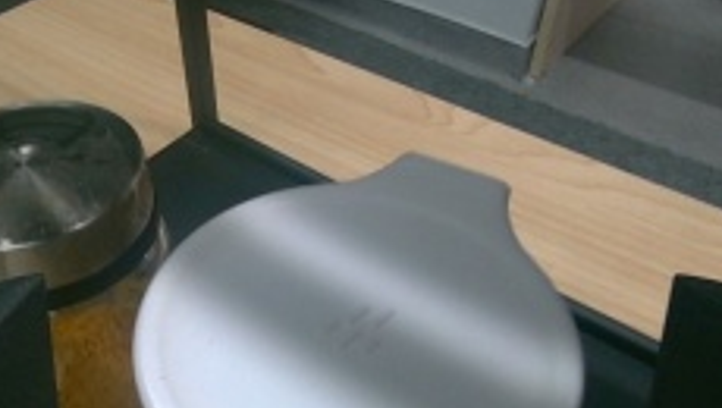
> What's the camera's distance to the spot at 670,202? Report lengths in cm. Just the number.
35.8
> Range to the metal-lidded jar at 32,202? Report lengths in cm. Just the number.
15.6
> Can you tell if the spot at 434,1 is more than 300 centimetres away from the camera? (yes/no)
no
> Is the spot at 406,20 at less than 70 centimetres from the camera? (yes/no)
no
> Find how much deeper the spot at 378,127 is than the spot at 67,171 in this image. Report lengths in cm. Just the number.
23.5
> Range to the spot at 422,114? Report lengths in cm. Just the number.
41.0
